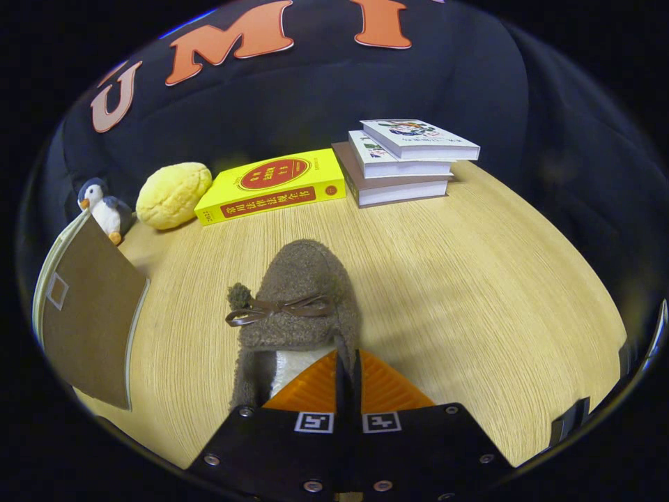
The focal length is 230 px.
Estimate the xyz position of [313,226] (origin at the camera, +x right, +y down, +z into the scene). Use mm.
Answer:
(-30, -38, 316)

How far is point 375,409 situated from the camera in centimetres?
7.1

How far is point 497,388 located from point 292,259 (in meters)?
0.221

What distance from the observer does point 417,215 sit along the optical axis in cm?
31.9

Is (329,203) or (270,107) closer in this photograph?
(329,203)

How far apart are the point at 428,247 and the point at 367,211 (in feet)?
0.378

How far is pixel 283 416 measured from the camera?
0.201 feet

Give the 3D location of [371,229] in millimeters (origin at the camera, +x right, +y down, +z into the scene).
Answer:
(49, -34, 301)

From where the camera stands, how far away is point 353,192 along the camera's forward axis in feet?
1.158

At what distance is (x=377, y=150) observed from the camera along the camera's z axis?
1.118 ft

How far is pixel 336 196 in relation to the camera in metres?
0.365

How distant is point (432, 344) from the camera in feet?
0.550

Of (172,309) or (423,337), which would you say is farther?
(172,309)

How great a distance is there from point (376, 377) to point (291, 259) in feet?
0.396

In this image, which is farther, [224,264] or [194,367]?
[224,264]

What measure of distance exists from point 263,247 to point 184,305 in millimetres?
138

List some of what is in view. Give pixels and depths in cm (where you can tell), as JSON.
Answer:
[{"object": "brown fuzzy shoe", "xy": [298, 293], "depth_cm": 15.3}, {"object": "yellow book", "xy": [273, 184], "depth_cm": 35.7}, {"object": "yellow bun-shaped plush", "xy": [173, 194], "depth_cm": 32.0}, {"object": "penguin plush", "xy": [103, 208]}, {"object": "storage box", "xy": [86, 314]}, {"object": "wooden table", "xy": [455, 278], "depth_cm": 22.3}]

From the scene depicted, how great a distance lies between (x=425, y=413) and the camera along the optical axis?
0.058 meters
